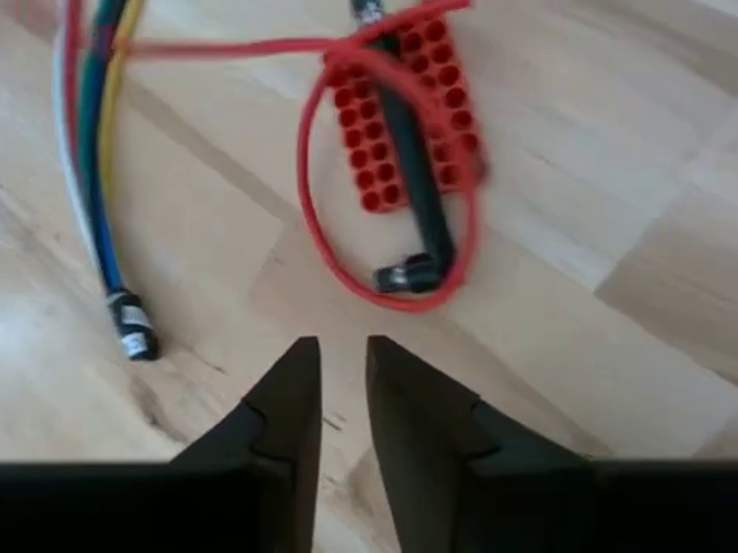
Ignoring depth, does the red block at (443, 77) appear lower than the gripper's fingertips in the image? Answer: No.
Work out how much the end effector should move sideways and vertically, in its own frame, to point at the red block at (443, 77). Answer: You'd move 3.9cm right and 5.9cm up.
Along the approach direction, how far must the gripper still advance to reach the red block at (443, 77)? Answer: 8.4cm forward.
